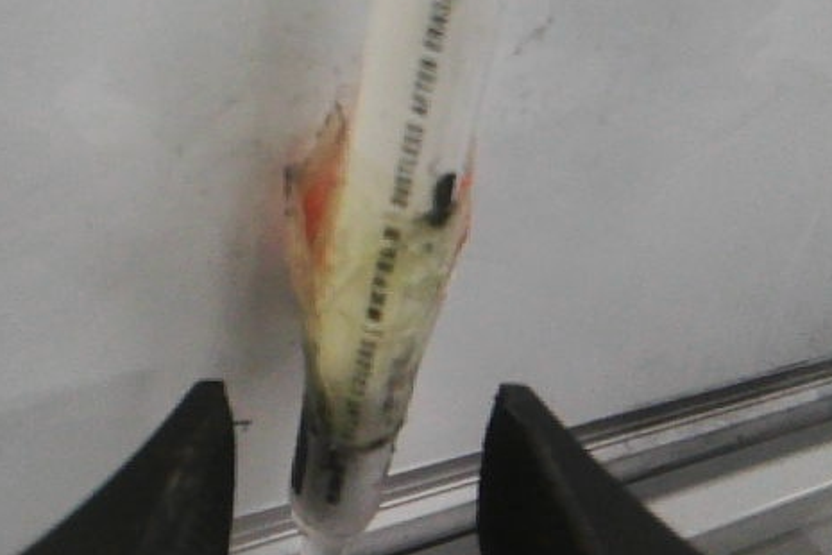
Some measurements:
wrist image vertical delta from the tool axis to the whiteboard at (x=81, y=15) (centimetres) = 6 up
